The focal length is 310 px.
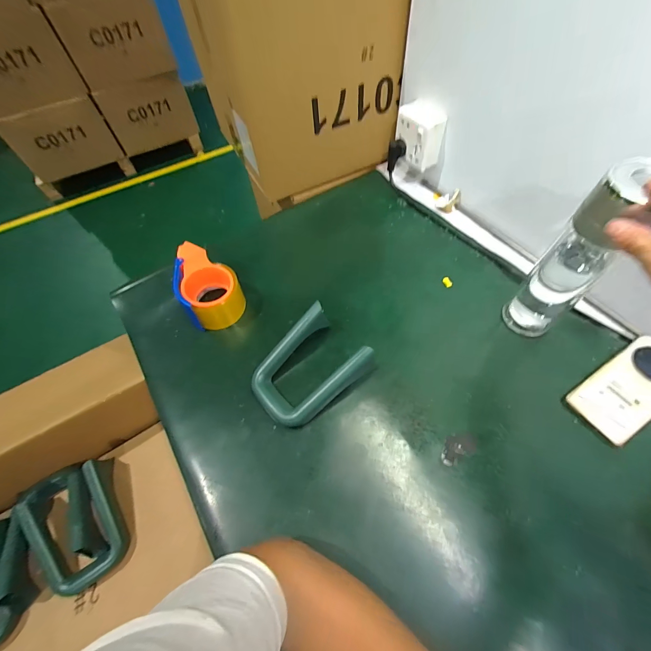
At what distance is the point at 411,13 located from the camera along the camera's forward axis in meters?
0.519

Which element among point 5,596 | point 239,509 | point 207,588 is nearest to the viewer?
point 207,588

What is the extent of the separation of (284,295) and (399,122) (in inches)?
15.94

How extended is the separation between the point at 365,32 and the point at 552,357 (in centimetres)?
61.3

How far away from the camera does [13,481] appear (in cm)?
49.0

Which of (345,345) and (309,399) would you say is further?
(345,345)

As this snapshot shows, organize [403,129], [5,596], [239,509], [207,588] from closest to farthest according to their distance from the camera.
[207,588]
[239,509]
[5,596]
[403,129]

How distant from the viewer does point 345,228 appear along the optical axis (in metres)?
0.607

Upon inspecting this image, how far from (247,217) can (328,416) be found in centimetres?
214.8

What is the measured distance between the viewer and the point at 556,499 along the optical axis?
0.428m

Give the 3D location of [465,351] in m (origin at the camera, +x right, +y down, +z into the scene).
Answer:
(0.227, 0.042, 0.507)

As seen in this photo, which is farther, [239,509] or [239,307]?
[239,307]

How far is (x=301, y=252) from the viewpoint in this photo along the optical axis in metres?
0.564

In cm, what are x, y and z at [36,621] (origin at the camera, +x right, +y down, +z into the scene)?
(-41.2, 42.2, 44.4)

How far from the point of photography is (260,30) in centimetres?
46.2

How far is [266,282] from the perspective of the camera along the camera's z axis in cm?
54.4

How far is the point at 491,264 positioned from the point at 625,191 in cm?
26.1

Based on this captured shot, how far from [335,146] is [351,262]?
0.274 metres

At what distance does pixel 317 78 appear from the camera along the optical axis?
1.797 ft

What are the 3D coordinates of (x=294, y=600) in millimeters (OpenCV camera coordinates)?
(-30, 259, 294)

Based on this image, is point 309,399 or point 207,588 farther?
point 309,399

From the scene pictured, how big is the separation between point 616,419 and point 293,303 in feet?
1.537

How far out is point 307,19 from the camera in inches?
19.09
